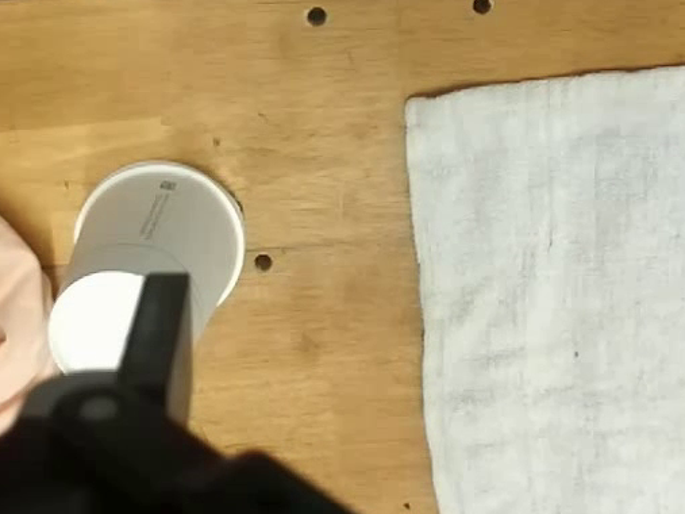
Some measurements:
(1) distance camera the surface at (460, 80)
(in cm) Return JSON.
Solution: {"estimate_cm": 49.8}
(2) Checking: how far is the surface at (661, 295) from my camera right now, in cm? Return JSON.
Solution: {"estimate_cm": 53.5}
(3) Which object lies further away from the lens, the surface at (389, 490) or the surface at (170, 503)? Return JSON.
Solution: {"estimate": "surface at (389, 490)"}
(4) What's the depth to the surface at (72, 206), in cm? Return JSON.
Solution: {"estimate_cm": 52.5}
